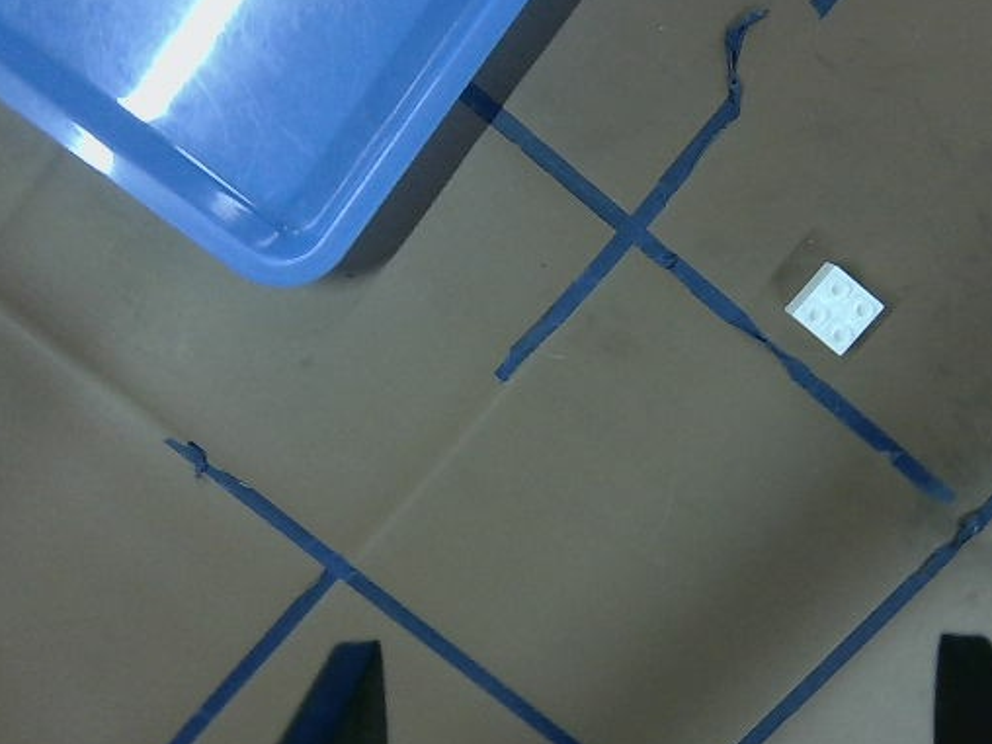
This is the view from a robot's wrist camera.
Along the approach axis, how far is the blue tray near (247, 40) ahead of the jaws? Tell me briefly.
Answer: Looks like 29.6 centimeters.
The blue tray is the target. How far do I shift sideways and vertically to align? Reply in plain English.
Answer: 17.7 centimeters to the left and 16.7 centimeters up, then it's aligned.
